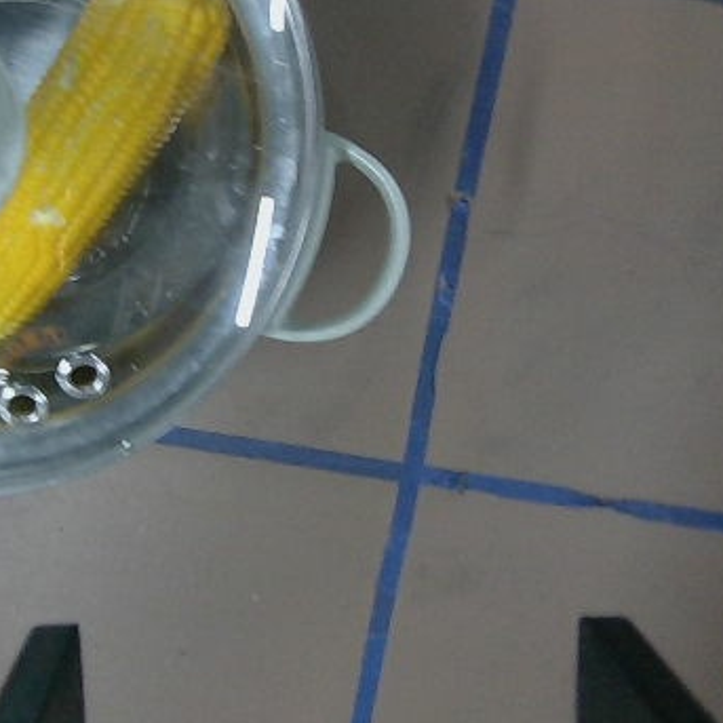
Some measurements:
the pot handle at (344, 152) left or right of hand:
right
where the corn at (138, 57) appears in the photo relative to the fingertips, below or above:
above
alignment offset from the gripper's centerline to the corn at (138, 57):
left 0.053 m, up 0.122 m
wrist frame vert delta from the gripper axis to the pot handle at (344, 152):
up 0.088 m
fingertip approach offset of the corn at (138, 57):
0.201 m
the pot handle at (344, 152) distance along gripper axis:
0.174 m
